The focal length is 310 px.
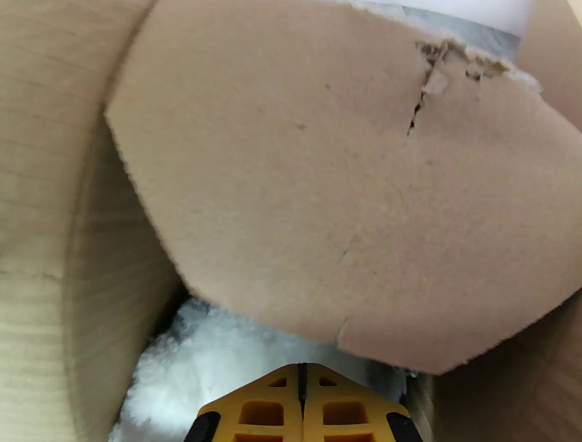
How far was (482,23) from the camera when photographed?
26.3 centimetres

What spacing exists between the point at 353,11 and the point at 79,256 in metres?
0.090

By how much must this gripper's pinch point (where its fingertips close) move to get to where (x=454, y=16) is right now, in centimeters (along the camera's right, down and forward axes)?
(19.3, -31.1, 18.7)

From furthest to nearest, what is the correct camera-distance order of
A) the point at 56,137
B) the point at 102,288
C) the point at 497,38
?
1. the point at 497,38
2. the point at 102,288
3. the point at 56,137

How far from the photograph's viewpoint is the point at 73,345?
6.8cm

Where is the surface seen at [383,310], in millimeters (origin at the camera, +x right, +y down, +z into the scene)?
(16, 16, 55)

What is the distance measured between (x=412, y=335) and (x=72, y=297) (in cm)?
8.7

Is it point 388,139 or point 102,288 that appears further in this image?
point 102,288

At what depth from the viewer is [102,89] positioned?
0.055 m

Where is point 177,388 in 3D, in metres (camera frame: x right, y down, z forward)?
(-0.049, 0.066, 0.101)

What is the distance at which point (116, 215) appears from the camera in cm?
7.7

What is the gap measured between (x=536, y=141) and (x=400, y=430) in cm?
7.1

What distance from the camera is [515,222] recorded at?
0.171 feet

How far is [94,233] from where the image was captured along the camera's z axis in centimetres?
7.0

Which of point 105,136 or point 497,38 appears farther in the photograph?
point 497,38

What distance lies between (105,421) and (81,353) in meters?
0.052

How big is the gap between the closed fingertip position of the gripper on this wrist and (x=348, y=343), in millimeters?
43

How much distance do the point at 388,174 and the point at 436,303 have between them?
2.6 cm

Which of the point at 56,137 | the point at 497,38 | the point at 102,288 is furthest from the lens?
the point at 497,38

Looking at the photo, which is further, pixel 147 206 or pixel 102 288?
pixel 102 288

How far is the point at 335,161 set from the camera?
5.3 centimetres

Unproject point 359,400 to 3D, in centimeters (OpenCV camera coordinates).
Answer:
(1.5, 4.5, 6.7)

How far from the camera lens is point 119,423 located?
0.095 m

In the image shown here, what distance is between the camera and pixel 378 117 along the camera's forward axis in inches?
2.06

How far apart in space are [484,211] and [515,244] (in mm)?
11

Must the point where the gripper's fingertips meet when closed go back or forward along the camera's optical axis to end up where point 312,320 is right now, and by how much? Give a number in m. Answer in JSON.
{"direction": "back", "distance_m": 0.034}

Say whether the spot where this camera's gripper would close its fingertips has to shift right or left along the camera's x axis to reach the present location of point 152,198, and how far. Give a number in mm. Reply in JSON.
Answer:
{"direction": "left", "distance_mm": 31}
